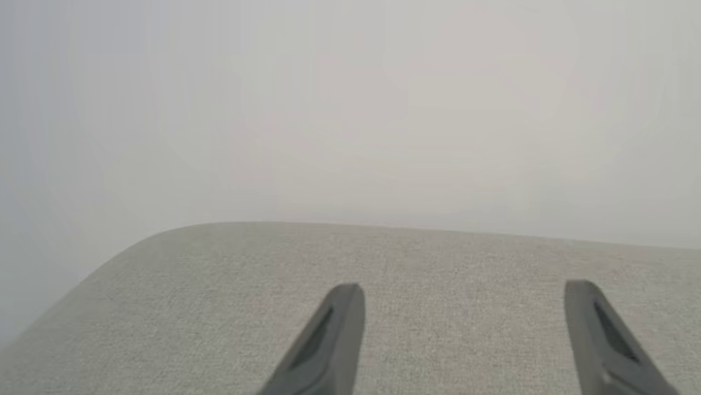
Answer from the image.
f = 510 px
What's the camera depth reading for the spot at pixel [36, 234]? No need to be exact. Write numbers in words.
Seven hundred eighty-six millimetres
How far does the camera sit from the spot at pixel [328, 391]? No need to be exact. Write numbers in words.
Eighty-six millimetres
Give the depth of the spot at pixel [462, 6] relative to the camera. No need to be exact. Write numbers in words.
Five hundred fifty-six millimetres
Let me know the depth of the spot at pixel [612, 379]. No need to be exact. Write numbers in words.
Seventy millimetres
